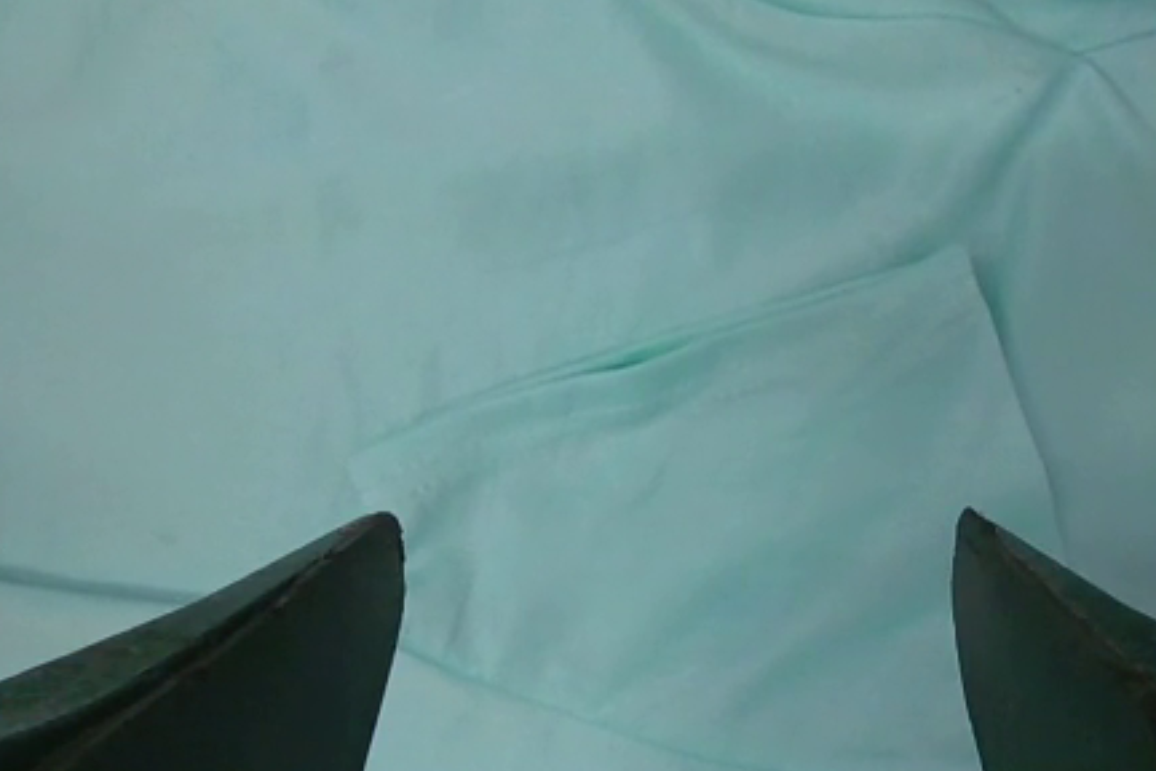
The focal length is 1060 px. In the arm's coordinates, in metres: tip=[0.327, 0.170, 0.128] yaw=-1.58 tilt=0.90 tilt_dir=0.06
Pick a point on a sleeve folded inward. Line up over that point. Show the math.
Sleeve folded inward: at (715, 501)
Where the gripper would land: (732, 499)
Error right in the picture ≈ -0.004 m
Error up in the picture ≈ -0.001 m
Picture right, in the arm's axes = (cos(yaw), sin(yaw)) = (cos(-1.58), sin(-1.58)) = (-0.009, -1.000)
Picture up, in the arm's axes = (-sin(yaw), cos(yaw)) = (1.000, -0.009)
Move = error right · picture right + error up · picture up = -0.004 · (-0.009, -1.000) + (-0.001) · (1.000, -0.009) = (-0.001, 0.004) m
Goal = tip + move = (0.327, 0.170) + (-0.001, 0.004) = (0.326, 0.174) m
Length of the move = √((-0.001)² + 0.004²) = 0.004 m
Lined up before the move (within 0.02 m)? 0.004 < 0.02, so yes
